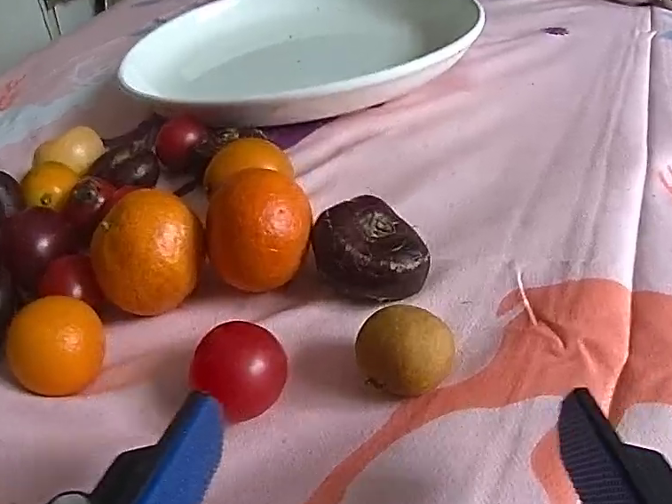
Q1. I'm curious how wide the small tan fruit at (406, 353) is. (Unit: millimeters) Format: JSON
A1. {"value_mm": 29}

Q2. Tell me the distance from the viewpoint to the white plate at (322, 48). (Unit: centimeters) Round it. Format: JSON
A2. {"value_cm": 39}

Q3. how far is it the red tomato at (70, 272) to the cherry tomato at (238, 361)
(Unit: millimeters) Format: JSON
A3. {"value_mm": 90}

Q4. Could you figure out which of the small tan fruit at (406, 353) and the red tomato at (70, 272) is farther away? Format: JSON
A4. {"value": "red tomato"}

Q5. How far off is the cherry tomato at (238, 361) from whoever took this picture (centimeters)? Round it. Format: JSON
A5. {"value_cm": 15}

